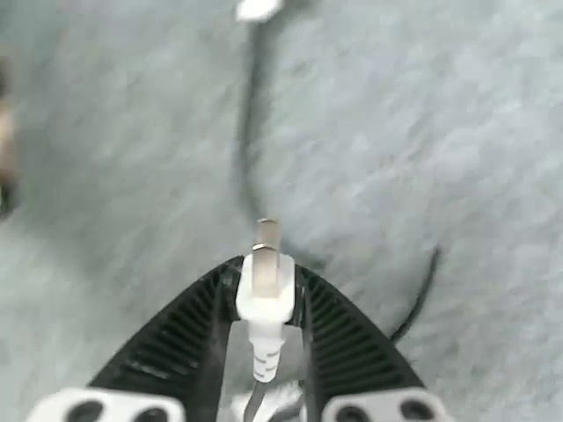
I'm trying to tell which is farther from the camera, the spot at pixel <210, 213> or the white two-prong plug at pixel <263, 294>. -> The spot at pixel <210, 213>
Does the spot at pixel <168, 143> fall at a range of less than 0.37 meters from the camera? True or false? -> True
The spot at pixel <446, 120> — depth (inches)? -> Approximately 6.6 inches
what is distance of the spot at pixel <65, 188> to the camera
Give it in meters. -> Approximately 0.190 meters
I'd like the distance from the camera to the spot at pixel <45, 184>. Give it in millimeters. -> Approximately 190 millimeters
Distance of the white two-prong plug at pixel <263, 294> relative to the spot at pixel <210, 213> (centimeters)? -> Approximately 8.9 centimeters
